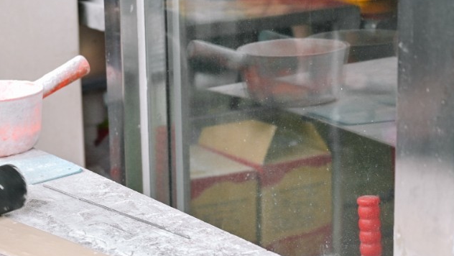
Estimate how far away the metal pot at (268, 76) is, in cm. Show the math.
Opposite edges: (187, 55), (347, 55)
Actual size ≈ 24.8 cm
Size in pixels = 347 - 187 = 160 px
Focal length ≈ 1820 px
Depth = focal length · actual size / size in pixels = 1820 · 24.8 / 160 = 282.1 cm
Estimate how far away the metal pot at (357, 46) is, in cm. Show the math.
Opposite edges: (309, 36), (395, 30)
Actual size ≈ 12.4 cm
Size in pixels = √((395 - 309)² + (36 - 30)²) = 86 px
Depth = focal length · actual size / size in pixels = 1820 · 12.4 / 86 = 262.4 cm
